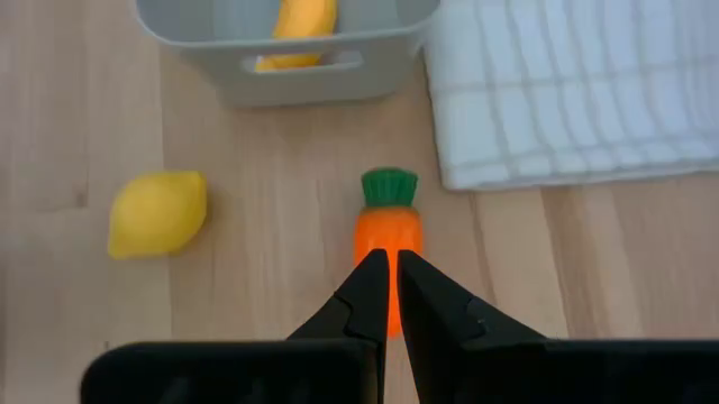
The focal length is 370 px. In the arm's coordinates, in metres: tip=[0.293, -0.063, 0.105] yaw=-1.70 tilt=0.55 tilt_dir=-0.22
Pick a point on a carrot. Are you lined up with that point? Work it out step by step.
Carrot: at (387, 229)
Going straight down, the gripper lands at: (370, 274)
Error right in the picture ≈ 0.006 m
Error up in the picture ≈ 0.023 m
Picture right, in the arm's axes = (cos(yaw), sin(yaw)) = (cos(-1.70), sin(-1.70)) = (-0.129, -0.992)
Picture up, in the arm's axes = (-sin(yaw), cos(yaw)) = (0.992, -0.129)
Move = error right × picture right + error up × picture up = 0.006 × (-0.129, -0.992) + 0.023 × (0.992, -0.129) = (0.022, -0.009) m
Target = tip + move = (0.293, -0.063) + (0.022, -0.009) = (0.315, -0.072) m
Distance to move = √(0.022² + (-0.009)²) = 0.024 m
Lined up (within 0.02 m)? 0.024 ≥ 0.02, so no
